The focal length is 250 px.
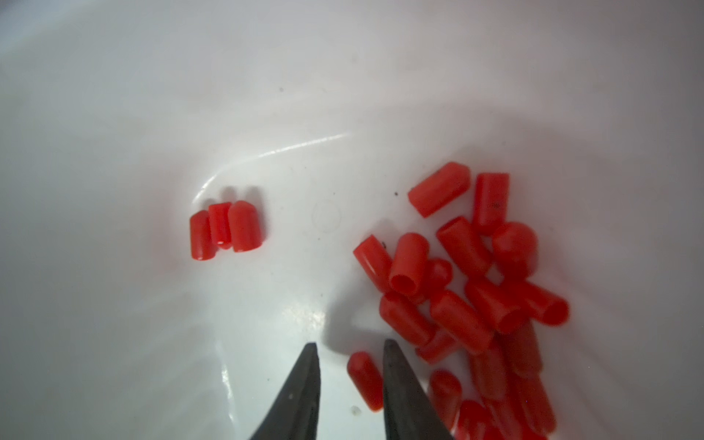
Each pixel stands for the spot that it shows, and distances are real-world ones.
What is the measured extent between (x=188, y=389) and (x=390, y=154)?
12.9 cm

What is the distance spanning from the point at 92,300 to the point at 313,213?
7.9cm

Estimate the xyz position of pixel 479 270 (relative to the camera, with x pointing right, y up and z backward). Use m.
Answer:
(0.041, -0.016, -0.077)

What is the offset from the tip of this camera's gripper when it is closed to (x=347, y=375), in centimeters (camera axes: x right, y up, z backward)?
(-0.1, -1.3, -1.0)

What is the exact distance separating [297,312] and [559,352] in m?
0.092

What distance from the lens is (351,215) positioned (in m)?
0.094

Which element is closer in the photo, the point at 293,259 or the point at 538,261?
the point at 538,261

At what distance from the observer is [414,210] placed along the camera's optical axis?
8.8 centimetres

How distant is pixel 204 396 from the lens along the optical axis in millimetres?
117

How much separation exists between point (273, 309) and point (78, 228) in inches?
2.77

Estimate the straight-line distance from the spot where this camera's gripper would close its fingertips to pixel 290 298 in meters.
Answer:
0.033

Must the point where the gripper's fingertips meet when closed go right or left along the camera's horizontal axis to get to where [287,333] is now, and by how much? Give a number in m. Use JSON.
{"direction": "left", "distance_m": 0.027}

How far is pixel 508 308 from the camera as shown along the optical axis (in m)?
0.071

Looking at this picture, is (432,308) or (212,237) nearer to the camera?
(432,308)

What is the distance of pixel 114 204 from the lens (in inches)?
3.27

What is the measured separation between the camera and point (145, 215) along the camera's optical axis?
9.4 cm

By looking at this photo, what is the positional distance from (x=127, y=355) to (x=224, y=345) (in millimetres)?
38

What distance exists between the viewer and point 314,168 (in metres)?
0.095

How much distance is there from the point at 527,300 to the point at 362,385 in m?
0.066

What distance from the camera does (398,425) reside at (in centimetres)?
6.8

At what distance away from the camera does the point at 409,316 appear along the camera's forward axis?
8.6 cm

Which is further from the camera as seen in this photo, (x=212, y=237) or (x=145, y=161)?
(x=212, y=237)

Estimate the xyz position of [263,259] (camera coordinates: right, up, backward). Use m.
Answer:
(-0.037, -0.018, -0.107)

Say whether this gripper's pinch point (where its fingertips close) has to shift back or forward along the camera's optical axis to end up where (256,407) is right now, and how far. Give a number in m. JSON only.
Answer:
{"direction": "forward", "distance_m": 0.026}

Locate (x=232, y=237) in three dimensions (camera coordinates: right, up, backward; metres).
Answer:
(-0.046, -0.009, -0.100)
